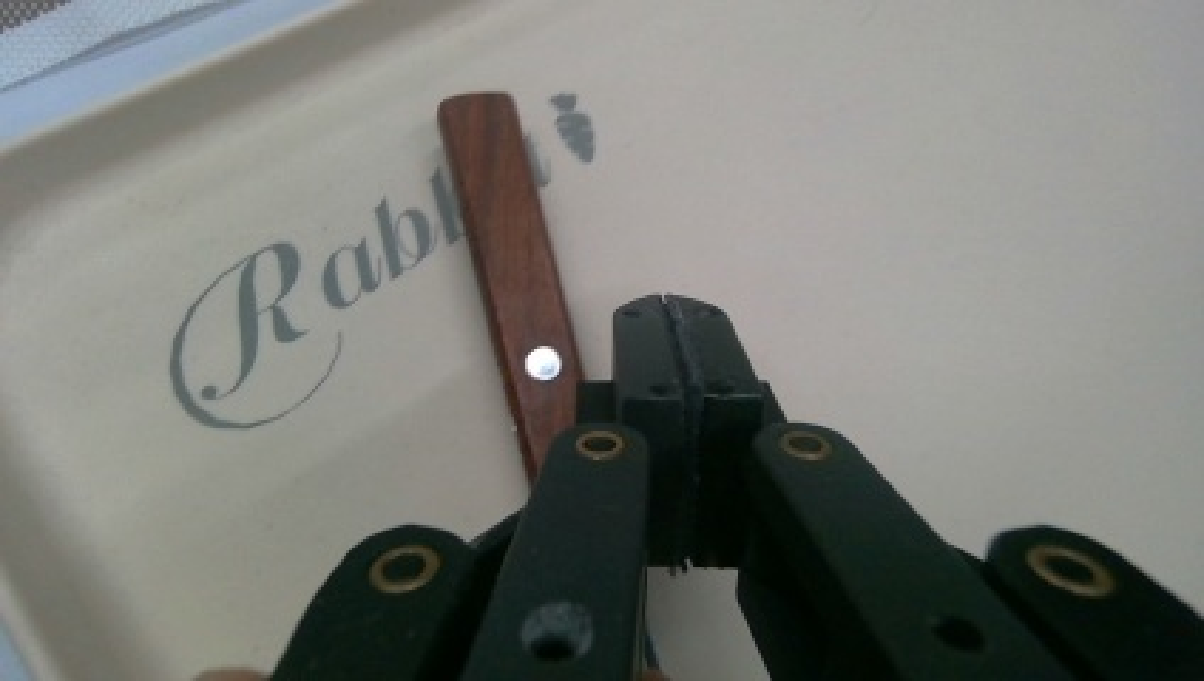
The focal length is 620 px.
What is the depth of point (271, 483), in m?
0.105
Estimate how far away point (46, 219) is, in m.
0.114
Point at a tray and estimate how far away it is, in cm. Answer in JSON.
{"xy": [895, 177], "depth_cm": 15.6}
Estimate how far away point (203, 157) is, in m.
0.126
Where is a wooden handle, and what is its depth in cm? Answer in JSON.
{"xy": [478, 117], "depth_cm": 12.9}
